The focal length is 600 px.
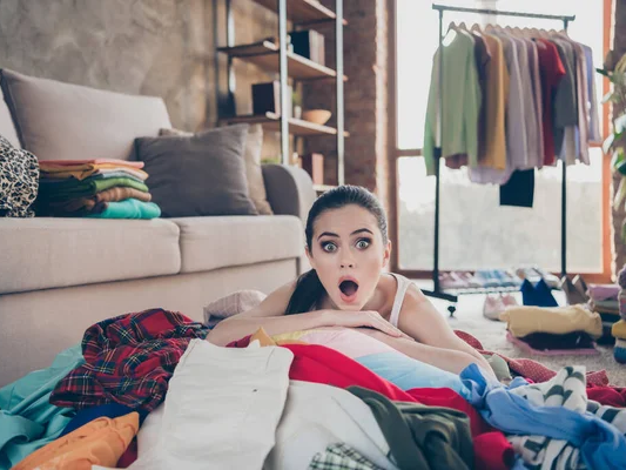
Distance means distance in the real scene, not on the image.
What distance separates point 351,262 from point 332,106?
391 cm

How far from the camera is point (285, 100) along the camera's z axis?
3858 millimetres

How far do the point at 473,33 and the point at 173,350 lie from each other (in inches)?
109

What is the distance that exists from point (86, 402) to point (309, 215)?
0.61m

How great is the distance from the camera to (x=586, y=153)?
3346 millimetres

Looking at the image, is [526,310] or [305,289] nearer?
[305,289]

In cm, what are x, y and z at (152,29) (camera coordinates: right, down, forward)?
(-92, -117, 341)

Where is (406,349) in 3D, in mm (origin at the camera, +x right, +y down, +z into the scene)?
(181, 221, 1157)

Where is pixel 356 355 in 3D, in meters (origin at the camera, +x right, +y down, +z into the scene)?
(0.07, 0.21, 1.03)

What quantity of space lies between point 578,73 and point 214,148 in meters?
2.06

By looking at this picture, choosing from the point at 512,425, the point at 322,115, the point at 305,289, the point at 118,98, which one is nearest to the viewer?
the point at 512,425

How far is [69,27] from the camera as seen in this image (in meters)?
2.87

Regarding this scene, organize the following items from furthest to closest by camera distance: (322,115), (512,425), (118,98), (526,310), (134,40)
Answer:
(322,115) > (134,40) > (118,98) > (526,310) > (512,425)

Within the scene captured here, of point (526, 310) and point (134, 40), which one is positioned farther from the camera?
point (134, 40)

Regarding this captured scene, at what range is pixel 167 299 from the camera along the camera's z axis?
2.11 m

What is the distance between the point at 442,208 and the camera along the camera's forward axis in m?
5.06

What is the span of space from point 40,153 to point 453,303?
228cm

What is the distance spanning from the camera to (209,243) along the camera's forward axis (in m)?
2.27

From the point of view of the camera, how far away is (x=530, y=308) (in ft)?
7.32

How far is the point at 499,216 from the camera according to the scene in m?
4.92

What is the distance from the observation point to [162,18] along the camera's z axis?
3.47 metres

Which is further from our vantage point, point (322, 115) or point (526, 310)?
point (322, 115)

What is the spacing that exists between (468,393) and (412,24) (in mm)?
4804
